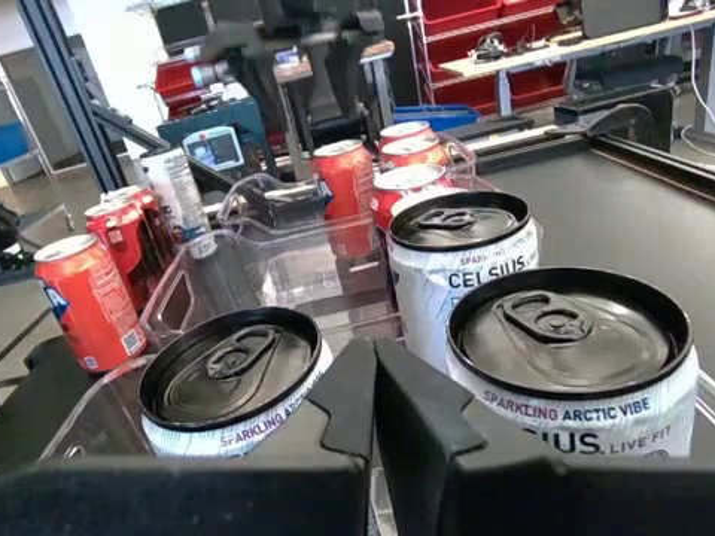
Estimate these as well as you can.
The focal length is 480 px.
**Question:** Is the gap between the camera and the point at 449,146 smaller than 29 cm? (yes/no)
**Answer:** no

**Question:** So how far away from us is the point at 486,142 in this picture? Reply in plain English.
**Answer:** The picture puts the point at 486,142 at a depth of 83.8 cm.

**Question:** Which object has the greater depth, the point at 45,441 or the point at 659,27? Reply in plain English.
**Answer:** Of the point at 45,441 and the point at 659,27, the more remote from the camera is the point at 659,27.

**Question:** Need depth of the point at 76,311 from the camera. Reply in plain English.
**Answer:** The camera sees the point at 76,311 at a depth of 40.7 cm.

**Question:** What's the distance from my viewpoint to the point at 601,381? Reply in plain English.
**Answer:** The estimated depth of the point at 601,381 from the camera is 10.6 cm.

